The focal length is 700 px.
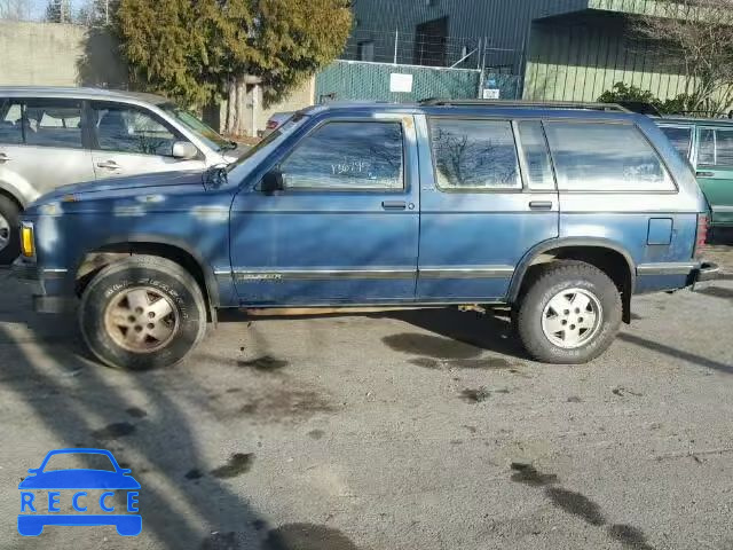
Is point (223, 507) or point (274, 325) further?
point (274, 325)

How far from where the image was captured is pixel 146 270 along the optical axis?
15.3ft

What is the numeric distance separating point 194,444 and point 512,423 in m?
1.88

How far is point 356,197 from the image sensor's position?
4727 millimetres

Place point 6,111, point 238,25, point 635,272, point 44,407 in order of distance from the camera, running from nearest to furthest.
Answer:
point 44,407
point 635,272
point 6,111
point 238,25

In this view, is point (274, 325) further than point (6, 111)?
No

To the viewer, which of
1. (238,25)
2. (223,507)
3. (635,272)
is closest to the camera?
(223,507)

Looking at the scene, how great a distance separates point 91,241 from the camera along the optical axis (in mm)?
4594

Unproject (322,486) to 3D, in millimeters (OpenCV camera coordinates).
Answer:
(-220, 1053, 3490)

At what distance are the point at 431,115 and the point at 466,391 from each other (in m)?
1.92

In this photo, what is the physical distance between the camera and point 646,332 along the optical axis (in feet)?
20.2

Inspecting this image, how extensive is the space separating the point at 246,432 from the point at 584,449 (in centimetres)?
192

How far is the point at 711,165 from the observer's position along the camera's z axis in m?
9.55

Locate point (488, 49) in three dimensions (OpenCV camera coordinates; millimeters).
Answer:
(4030, -7437, 23141)

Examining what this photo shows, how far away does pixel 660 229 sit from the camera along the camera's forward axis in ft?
16.6

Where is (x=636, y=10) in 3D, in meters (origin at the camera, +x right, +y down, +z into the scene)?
(7.27, -7.12, 18.88)

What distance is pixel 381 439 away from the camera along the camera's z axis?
400cm

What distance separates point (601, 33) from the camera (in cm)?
2239

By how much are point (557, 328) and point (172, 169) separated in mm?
4336

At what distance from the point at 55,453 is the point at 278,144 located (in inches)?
92.8

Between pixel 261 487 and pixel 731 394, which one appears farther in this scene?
pixel 731 394

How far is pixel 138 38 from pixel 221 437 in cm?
1491

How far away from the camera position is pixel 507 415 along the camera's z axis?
4.37m
